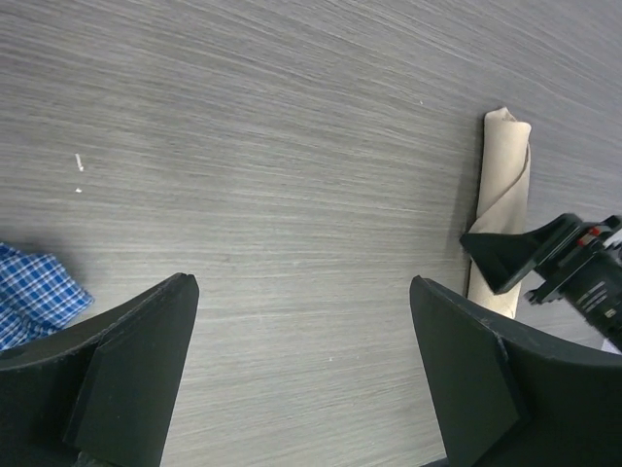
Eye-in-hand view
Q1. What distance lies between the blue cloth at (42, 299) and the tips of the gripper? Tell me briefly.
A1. Distance is 17.2 cm.

